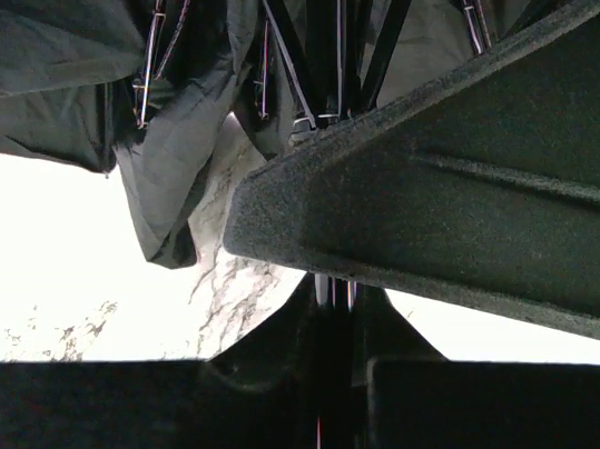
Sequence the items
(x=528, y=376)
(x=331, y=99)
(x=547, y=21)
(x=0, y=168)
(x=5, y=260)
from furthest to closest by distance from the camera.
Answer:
(x=0, y=168)
(x=5, y=260)
(x=331, y=99)
(x=547, y=21)
(x=528, y=376)

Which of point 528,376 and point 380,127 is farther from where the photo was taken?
point 380,127

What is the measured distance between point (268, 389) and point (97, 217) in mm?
389

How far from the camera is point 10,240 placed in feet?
1.27

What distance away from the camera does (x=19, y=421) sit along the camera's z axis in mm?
35

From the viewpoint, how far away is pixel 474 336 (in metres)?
0.39

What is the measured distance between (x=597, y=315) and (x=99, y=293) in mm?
360

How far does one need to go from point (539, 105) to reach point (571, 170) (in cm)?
1.3

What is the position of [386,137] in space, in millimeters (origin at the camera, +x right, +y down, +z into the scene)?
(15, -15, 81)

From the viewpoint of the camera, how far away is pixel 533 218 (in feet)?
0.26

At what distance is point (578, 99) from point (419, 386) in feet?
0.22

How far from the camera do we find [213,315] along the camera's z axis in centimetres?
37.8

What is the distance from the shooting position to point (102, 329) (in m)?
0.37

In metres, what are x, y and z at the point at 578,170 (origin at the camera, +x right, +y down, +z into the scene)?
(0.048, -0.009, 0.077)

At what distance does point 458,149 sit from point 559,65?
2.3 centimetres

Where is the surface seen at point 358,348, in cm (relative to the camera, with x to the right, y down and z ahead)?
(1.1, 2.2, 8.4)

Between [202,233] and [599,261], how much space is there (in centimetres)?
35.0

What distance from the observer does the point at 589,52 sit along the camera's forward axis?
3.00 inches

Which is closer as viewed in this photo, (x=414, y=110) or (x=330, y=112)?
(x=414, y=110)

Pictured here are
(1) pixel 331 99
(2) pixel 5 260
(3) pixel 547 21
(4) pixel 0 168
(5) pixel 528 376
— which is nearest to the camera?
(5) pixel 528 376

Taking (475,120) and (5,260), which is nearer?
(475,120)

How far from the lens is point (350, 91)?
0.10m

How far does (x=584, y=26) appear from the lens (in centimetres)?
7.6
